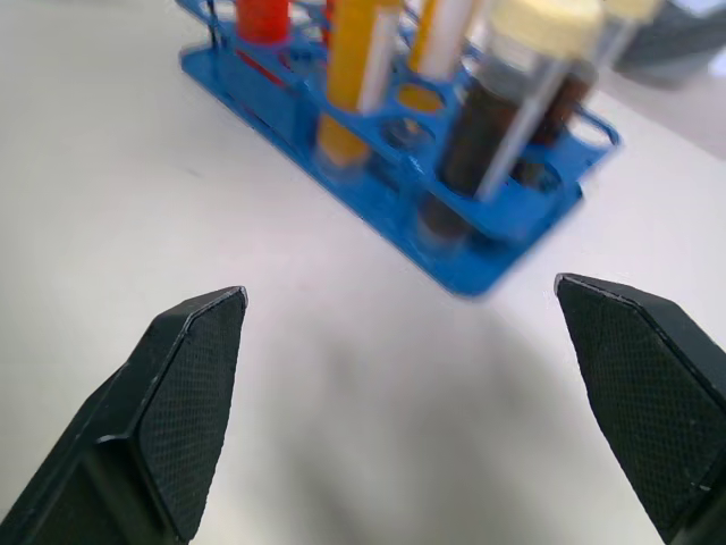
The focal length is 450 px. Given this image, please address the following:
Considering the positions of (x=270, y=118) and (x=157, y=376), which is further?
(x=270, y=118)

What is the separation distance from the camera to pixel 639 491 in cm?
7.4

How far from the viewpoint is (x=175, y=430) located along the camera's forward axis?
6.6cm

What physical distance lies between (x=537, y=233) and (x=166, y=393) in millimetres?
222

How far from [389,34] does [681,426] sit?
0.535 ft

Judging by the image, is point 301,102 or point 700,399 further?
point 301,102

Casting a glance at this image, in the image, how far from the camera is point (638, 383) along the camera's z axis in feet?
0.239

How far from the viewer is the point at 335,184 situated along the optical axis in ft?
0.770

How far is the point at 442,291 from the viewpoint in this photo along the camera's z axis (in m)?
0.212

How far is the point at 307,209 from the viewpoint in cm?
23.1

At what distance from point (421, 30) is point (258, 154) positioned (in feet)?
0.353

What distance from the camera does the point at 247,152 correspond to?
0.819 feet

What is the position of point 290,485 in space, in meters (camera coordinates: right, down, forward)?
(-0.022, 0.068, 0.141)

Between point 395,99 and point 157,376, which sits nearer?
point 157,376

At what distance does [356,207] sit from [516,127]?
0.307 ft

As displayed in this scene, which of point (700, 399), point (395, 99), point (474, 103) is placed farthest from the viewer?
point (395, 99)

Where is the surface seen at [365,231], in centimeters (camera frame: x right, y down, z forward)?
(0.3, -2.0, 22.9)

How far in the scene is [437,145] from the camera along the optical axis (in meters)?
0.193

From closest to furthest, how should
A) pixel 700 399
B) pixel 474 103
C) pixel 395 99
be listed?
pixel 700 399 → pixel 474 103 → pixel 395 99

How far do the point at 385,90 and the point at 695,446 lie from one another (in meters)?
0.175

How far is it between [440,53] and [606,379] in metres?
0.194

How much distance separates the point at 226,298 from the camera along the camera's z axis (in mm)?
92

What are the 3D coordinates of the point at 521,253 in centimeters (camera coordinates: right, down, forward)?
(8.2, -0.8, 22.9)
